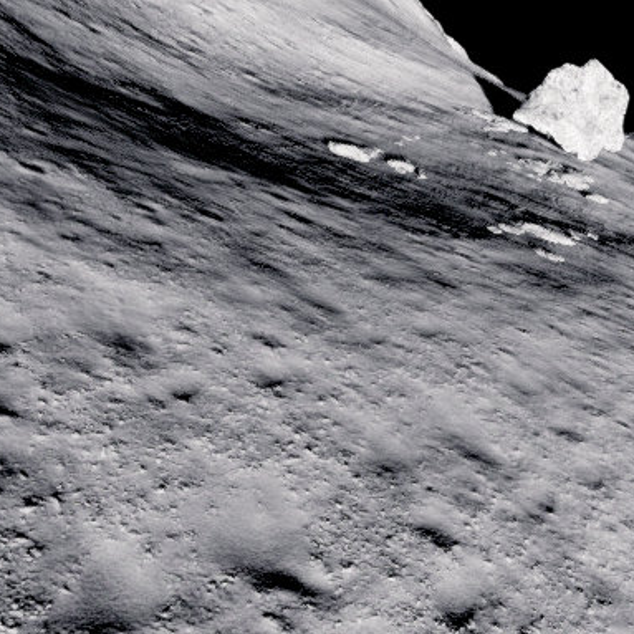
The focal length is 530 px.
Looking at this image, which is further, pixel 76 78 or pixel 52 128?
pixel 76 78

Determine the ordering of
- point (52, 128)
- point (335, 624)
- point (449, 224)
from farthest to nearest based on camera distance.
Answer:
point (449, 224), point (52, 128), point (335, 624)

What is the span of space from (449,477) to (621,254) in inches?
719

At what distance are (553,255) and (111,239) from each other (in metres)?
14.3

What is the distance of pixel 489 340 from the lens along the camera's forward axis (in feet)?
38.4

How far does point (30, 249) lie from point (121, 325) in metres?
2.26

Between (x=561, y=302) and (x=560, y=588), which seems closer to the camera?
(x=560, y=588)

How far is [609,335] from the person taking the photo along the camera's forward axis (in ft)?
45.4

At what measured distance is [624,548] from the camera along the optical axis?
8053 millimetres

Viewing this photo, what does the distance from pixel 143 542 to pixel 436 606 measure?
3504 millimetres

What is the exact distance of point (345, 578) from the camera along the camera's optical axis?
20.4ft

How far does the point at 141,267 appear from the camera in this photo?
9.75 metres

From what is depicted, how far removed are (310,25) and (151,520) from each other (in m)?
47.8

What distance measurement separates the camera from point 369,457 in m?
7.84

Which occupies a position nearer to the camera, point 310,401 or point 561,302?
point 310,401

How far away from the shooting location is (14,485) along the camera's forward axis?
5.83m

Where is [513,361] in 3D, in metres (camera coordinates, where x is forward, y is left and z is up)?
(11.30, -4.33, -0.97)

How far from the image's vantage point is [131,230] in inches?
422

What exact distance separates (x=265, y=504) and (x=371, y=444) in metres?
2.07

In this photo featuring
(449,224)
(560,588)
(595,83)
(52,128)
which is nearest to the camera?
(560,588)

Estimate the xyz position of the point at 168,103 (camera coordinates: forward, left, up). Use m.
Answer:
(20.11, 5.47, 7.98)

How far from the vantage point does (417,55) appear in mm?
51727

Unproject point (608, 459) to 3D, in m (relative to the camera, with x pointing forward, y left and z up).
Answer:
(9.61, -5.48, -2.66)
